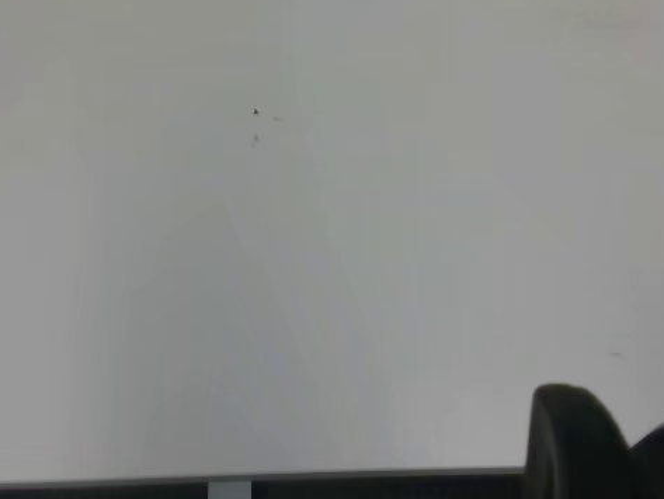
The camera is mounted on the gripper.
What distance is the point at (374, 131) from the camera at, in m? 0.555 m
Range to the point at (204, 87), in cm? 57.2 cm
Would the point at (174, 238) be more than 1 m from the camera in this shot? No
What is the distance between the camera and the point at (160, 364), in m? 0.485 m
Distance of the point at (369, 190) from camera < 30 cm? No
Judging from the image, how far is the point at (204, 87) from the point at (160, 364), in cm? 19.4 cm
